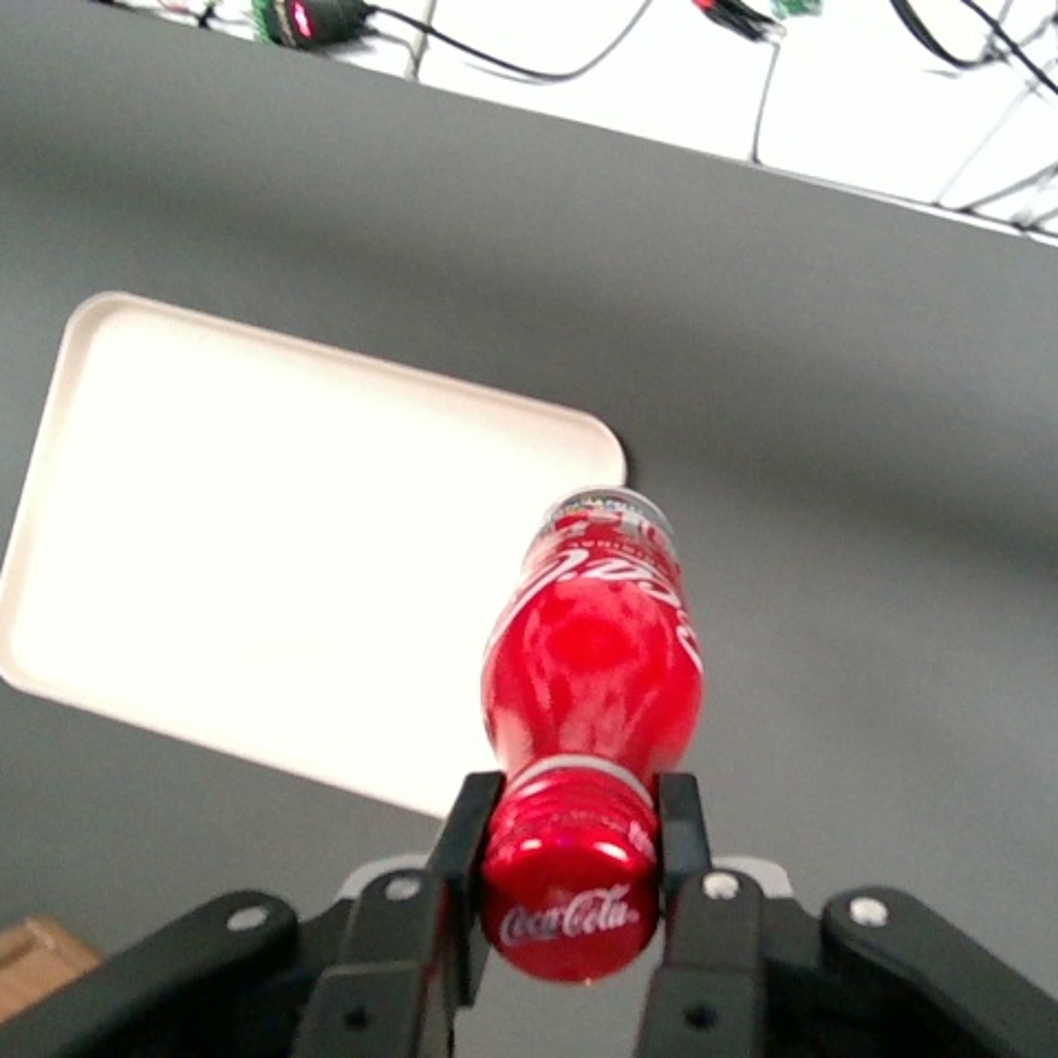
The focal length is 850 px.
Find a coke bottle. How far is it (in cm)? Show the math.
Position in the image: (591, 682)
Opposite edges: (490, 735), (691, 735)
Size in pixels = 691 − 490 = 201 px
Actual size ≈ 4.0 cm
Distance = focal length × actual size / size in pixels = 850 × 4.0 / 201 = 16.9 cm
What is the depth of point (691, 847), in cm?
12.1
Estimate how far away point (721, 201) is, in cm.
53.4
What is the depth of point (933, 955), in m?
0.093
